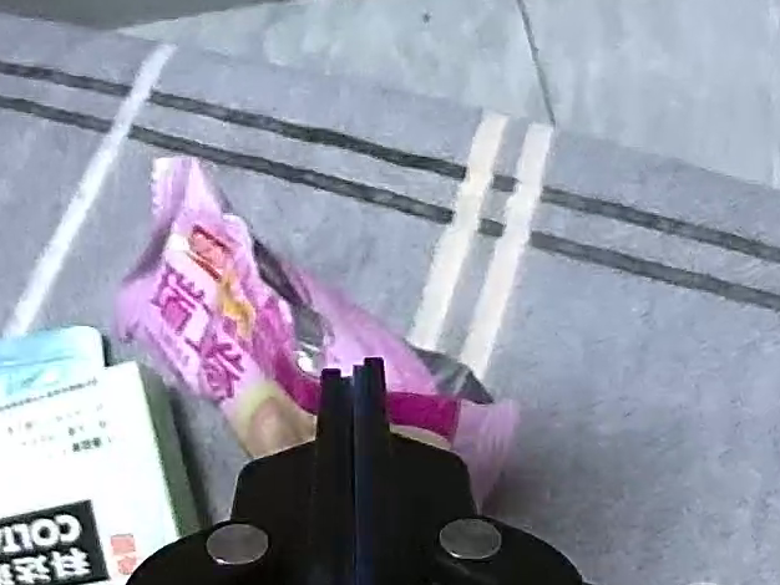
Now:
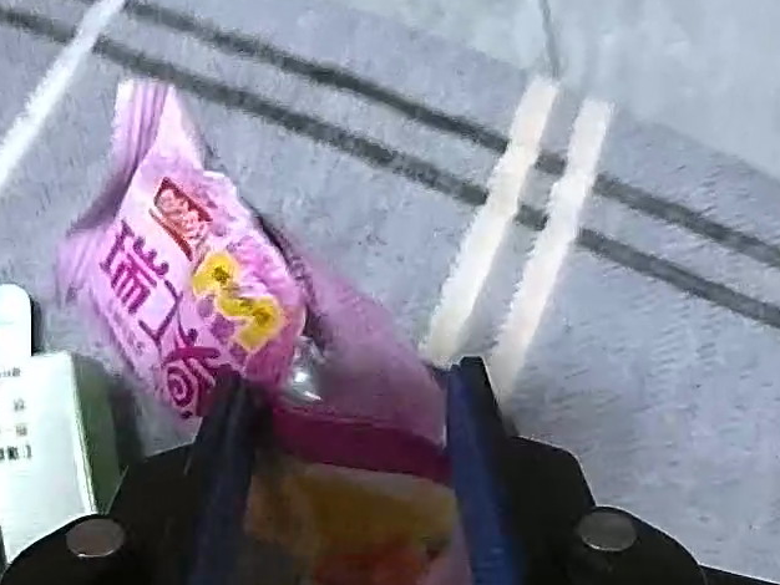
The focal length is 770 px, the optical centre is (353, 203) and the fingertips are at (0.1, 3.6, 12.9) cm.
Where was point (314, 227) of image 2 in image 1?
[316, 256]
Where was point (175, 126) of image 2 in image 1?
[199, 187]
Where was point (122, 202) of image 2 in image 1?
[164, 250]
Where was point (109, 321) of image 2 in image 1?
[161, 345]
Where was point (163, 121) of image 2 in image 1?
[190, 185]
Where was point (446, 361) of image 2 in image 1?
[429, 347]
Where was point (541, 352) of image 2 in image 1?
[507, 334]
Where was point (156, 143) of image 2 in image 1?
[186, 201]
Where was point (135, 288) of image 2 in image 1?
[179, 313]
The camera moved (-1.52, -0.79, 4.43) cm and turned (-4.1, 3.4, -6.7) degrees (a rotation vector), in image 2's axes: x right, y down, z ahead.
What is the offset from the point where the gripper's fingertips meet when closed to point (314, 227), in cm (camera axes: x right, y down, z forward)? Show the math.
Match in image 1: (316, 256)
Lens distortion: small
Without the rotation = (316, 256) rotated by (4.1, -3.4, 6.7) degrees = (267, 194)
Shift in x = 267 − 314 = -47 px
Pixels from centre = 267 − 353 = -86 px
Depth = (focal length × move right − pixels from centre × move ahead) ÷ shift = (770 × (-1.52) − (-86) × 4.43) ÷ (-47) = (-1170.4 − (-380.98)) ÷ (-47) = -789.42 ÷ (-47) = 16.8 cm
Right of the camera = (x − centre x) × depth ÷ focal length = (314 − 353) × 16.8 ÷ 770 = -0.9 cm
Down from the camera = (y − centre y) × depth ÷ focal length = (227 − 203) × 16.8 ÷ 770 = 0.5 cm
From the fingertips = (right, down, depth) − fingertips = (-0.9, 0.5, 16.8) − (0.1, 3.6, 12.9) = (-1.0, -3.1, 3.9) cm
Between the fingers? no
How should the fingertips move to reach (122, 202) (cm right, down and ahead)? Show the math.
Match in image 1: (164, 250)
Lens distortion: small
Without the rotation = (164, 250) rotated by (4.1, -3.4, 6.7) degrees = (114, 170)
Shift in y = 170 − 202 = -32 px
Pixels from centre = 170 − 203 = -33 px
Depth = (focal length × move down − pixels from centre × move ahead) ÷ shift = (770 × (-0.79) − (-33) × 4.43) ÷ (-32) = (-608.3 − (-146.19)) ÷ (-32) = -462.11 ÷ (-32) = 14.4 cm
Right of the camera ≈ -4.5 cm
Down from the camera ≈ 0.0 cm
From the fingertips = (right, down, depth) − fingertips = (-4.5, 0.0, 14.4) − (0.1, 3.6, 12.9) = (-4.6, -3.6, 1.5) cm
Between the fingers? no
